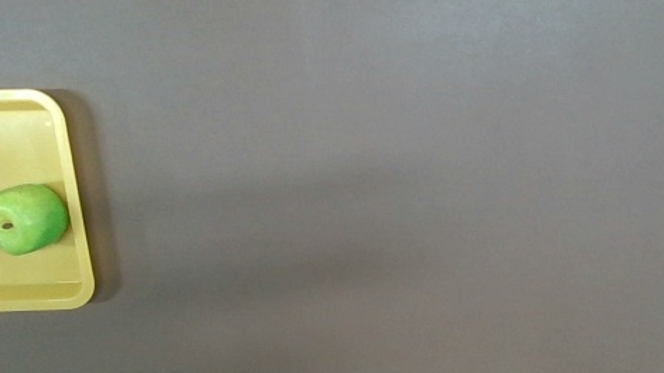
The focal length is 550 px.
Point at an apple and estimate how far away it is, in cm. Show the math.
Position in the image: (23, 221)
Edge pixels: (11, 186), (36, 249)
Apparent span = √((36 - 11)² + (249 - 186)²) = 68 px
Actual span ≈ 7.5 cm
Distance = focal length · actual span / apparent span = 550 · 7.5 / 68 = 60.7 cm
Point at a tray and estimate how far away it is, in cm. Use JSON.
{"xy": [30, 290], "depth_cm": 67.7}
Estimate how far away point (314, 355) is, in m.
0.715
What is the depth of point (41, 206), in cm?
60.4
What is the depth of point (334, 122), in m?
0.640
